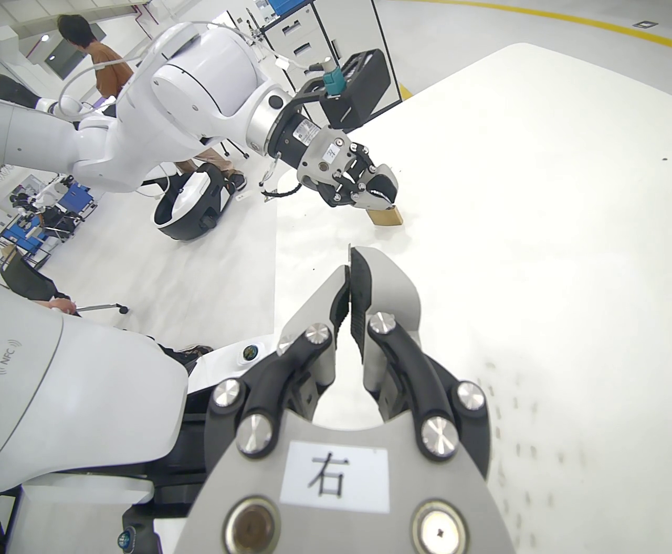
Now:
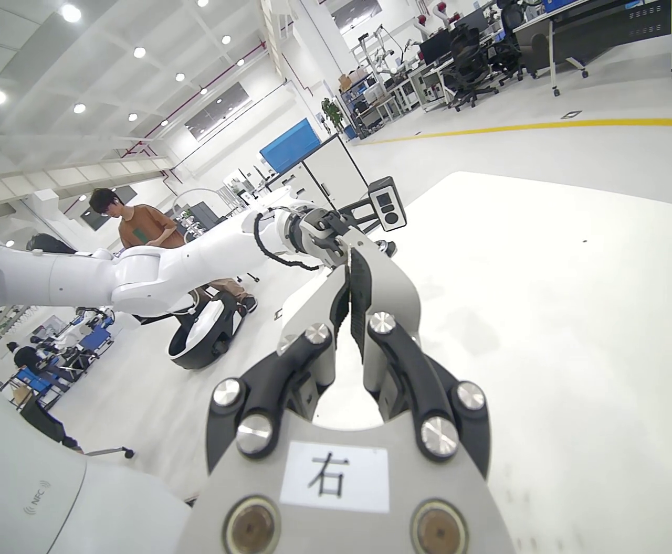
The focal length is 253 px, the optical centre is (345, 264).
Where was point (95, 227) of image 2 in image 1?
[62, 76]
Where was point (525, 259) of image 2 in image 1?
[594, 163]
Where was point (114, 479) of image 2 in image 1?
[98, 338]
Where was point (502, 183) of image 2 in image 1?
[585, 65]
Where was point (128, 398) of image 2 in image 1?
[118, 262]
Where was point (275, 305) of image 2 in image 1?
[266, 185]
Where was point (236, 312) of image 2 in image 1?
[224, 189]
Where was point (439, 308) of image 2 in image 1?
[472, 204]
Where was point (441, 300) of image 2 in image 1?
[477, 196]
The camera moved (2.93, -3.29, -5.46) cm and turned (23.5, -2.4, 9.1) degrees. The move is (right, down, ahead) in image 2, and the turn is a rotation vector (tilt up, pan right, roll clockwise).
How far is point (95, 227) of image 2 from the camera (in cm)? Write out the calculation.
Match in image 1: (62, 76)
Lens distortion: too large to triangulate
Estimated depth ≈ 457.2 cm
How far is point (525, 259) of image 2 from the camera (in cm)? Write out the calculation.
Match in image 1: (594, 163)
Lens distortion: too large to triangulate
Estimated depth ≈ 33.8 cm
